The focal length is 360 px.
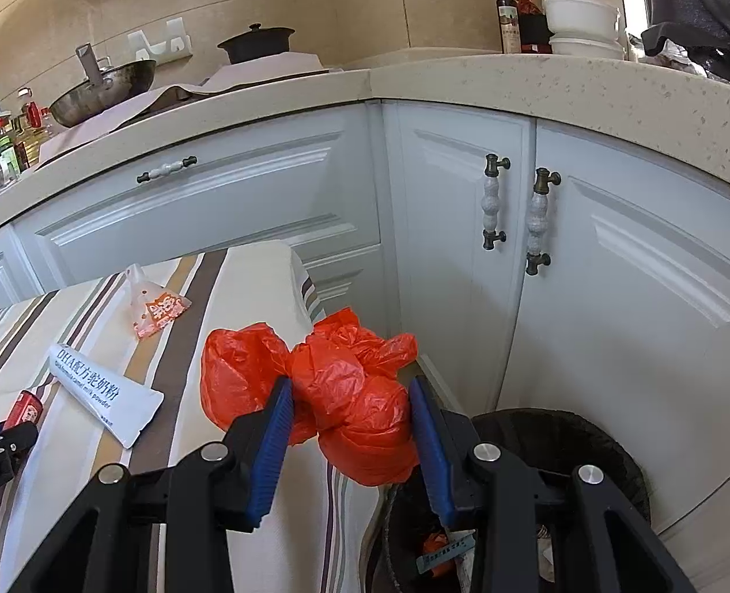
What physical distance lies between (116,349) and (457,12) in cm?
88.8

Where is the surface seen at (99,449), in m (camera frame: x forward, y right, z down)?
(0.163, -0.167, 0.098)

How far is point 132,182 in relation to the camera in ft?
1.723

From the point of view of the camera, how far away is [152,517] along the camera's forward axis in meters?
0.059

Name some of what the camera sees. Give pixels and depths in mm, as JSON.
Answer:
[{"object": "black pot", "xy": [254, 43], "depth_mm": 668}, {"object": "dark trash bin", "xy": [583, 444], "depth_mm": 314}, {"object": "crumpled orange plastic bag", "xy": [352, 392], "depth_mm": 115}]

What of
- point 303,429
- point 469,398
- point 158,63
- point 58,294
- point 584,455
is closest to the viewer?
point 303,429

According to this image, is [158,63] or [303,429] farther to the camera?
[158,63]

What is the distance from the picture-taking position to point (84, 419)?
0.598 ft

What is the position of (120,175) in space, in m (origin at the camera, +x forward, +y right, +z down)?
(0.507, -0.444, -0.223)

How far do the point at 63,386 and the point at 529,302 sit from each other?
0.500m

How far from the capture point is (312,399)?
0.114 metres

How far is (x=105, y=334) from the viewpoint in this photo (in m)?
0.266

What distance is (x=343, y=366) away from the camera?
0.391ft

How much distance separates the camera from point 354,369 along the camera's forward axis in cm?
11.9

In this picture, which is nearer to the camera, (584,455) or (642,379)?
(642,379)

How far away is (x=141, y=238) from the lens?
0.584 metres

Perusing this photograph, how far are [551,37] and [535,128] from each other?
52.5 centimetres
